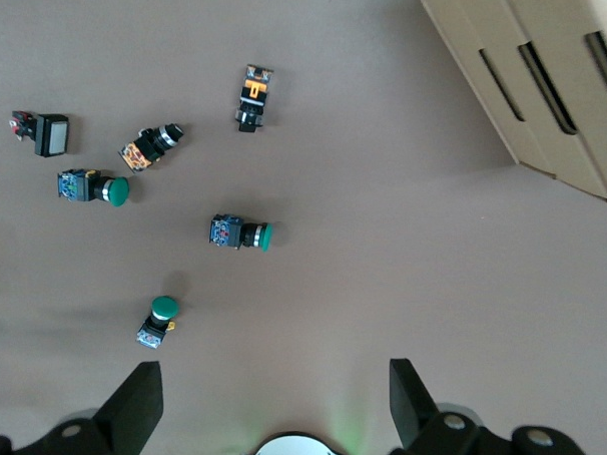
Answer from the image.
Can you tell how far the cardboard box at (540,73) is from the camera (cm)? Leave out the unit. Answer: 30.8
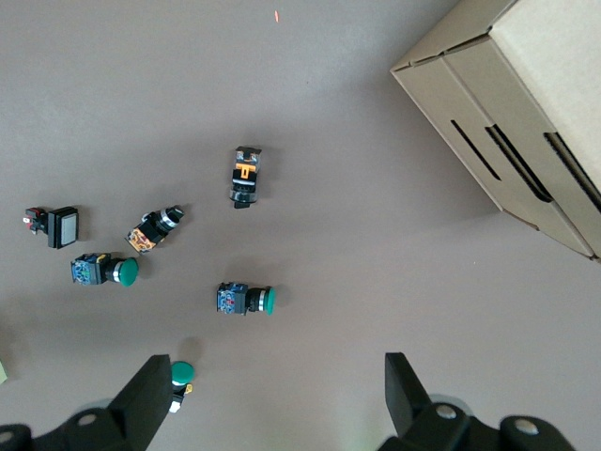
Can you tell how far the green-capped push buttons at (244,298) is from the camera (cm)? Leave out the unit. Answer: 50.2
